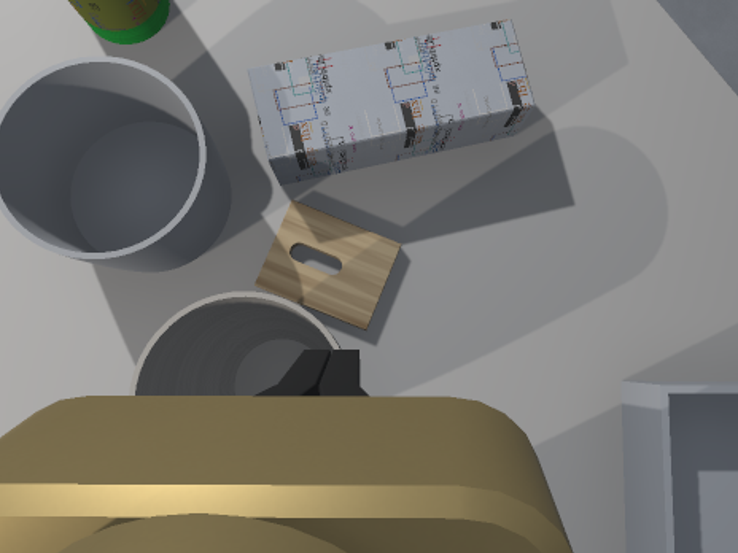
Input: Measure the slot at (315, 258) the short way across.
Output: approx. 11 millimetres
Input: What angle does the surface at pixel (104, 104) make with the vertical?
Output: approx. 3 degrees
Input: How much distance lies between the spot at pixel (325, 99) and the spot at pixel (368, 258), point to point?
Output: approx. 89 millimetres
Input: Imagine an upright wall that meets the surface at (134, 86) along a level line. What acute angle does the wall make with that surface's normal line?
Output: approx. 88 degrees
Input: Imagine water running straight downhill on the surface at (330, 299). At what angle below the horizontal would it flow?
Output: approx. 0 degrees
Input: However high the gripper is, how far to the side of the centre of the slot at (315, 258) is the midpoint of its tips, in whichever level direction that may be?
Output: approx. 66 millimetres
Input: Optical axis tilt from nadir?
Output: approx. 8 degrees
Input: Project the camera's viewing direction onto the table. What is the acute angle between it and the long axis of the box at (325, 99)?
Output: approx. 72 degrees
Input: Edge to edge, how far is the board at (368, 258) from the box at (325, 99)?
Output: approx. 12 millimetres
